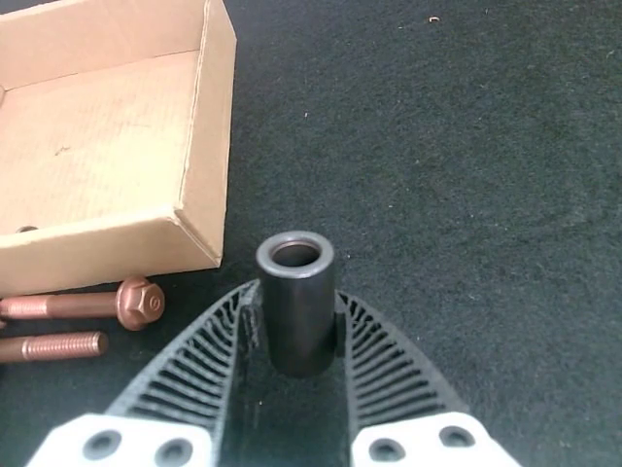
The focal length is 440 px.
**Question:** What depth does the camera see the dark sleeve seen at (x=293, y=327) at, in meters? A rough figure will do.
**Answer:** Around 0.11 meters.

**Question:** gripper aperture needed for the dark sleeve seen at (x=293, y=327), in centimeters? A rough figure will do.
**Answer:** Around 2 centimeters.

